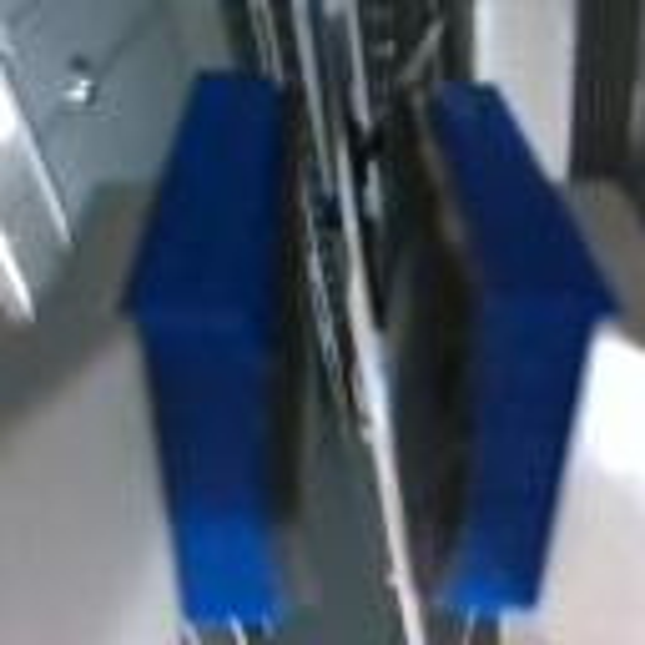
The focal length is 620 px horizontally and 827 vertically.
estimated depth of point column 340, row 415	22.8 centimeters
